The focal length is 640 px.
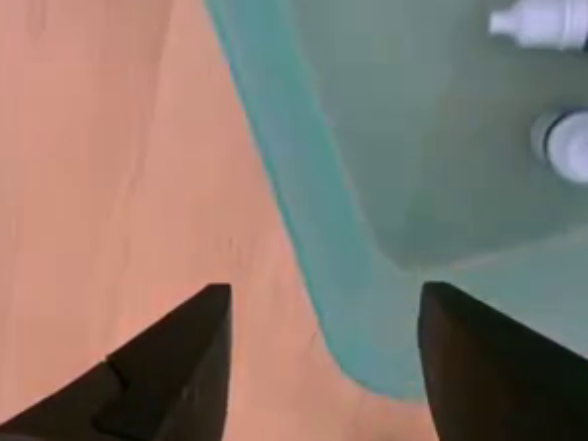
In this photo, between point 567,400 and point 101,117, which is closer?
point 567,400

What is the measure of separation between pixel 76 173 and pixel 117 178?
1.6 centimetres

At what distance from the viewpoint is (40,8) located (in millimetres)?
216

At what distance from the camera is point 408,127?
8.08 inches

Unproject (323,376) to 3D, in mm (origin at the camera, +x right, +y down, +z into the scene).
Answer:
(10, 55, 230)

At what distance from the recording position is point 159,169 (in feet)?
0.730

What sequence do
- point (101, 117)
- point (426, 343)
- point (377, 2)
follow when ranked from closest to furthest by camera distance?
point (426, 343) → point (377, 2) → point (101, 117)

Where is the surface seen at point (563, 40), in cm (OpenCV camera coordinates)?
(7.2, -4.9, 17.7)

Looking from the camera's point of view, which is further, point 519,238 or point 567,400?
point 519,238

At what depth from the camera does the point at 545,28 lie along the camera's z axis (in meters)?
0.175

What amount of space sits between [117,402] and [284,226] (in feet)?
0.513

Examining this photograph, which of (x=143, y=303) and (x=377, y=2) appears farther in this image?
(x=143, y=303)

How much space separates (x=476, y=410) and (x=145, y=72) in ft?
0.551

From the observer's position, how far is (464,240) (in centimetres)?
21.1

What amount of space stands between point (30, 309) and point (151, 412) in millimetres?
199

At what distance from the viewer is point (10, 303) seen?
0.804ft

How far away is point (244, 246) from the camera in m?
0.224

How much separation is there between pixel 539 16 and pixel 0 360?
229 mm

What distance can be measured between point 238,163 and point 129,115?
0.138ft

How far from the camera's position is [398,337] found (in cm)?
22.1

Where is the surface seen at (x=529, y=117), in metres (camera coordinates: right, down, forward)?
(0.071, -0.031, 0.199)

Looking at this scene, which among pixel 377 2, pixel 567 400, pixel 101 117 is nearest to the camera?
pixel 567 400

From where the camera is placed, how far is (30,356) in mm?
249
